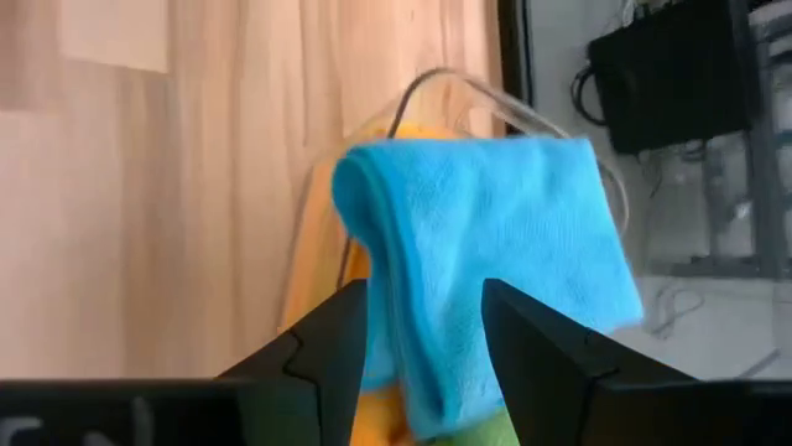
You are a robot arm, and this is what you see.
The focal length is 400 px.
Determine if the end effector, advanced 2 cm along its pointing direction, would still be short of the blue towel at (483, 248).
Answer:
yep
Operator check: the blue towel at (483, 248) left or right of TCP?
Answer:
right
